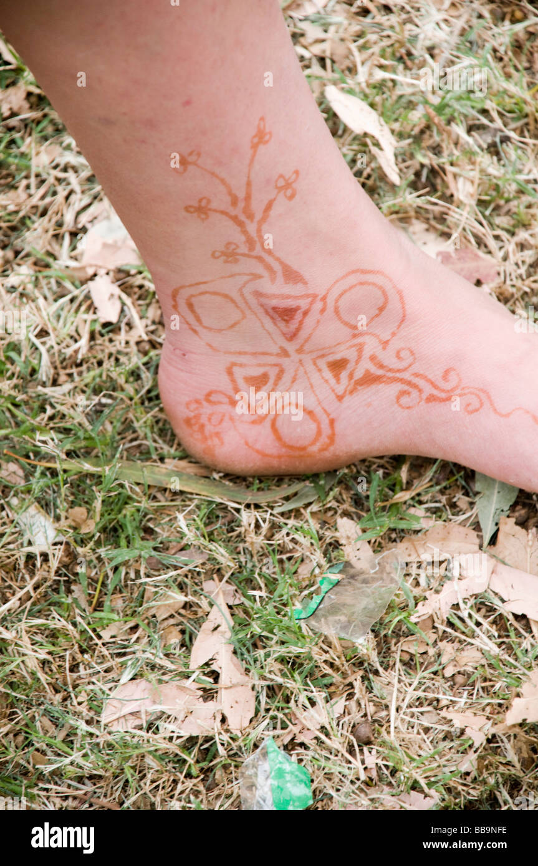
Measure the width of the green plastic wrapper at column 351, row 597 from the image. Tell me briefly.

3 centimeters

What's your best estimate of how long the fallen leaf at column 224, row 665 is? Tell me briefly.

Estimated 6 centimeters.

